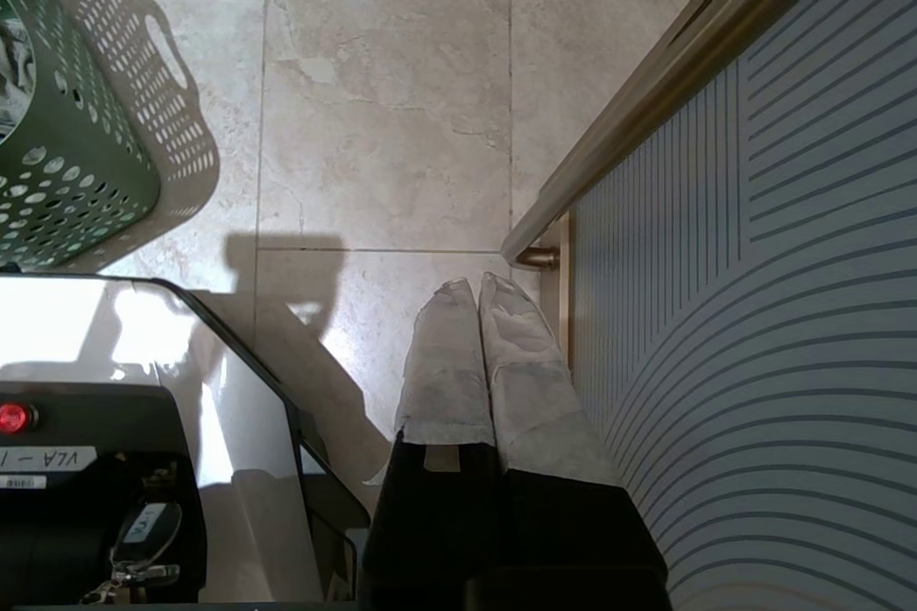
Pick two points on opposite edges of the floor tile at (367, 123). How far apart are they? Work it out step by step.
Physical size ≈ 32.1 cm
Endpoints: (264, 122), (508, 126)
Size in pixels = √((508 - 264)² + (126 - 122)²) = 244 px
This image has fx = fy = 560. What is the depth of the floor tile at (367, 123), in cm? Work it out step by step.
Depth = focal length × physical size / size in pixels = 560 × 32.1 / 244 = 73.7 cm
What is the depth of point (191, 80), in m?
0.74
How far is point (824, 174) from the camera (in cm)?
24.4
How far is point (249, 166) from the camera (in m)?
0.73
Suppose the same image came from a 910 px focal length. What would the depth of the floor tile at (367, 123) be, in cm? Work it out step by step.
Depth = focal length × physical size / size in pixels = 910 × 32.1 / 244 = 119.7 cm
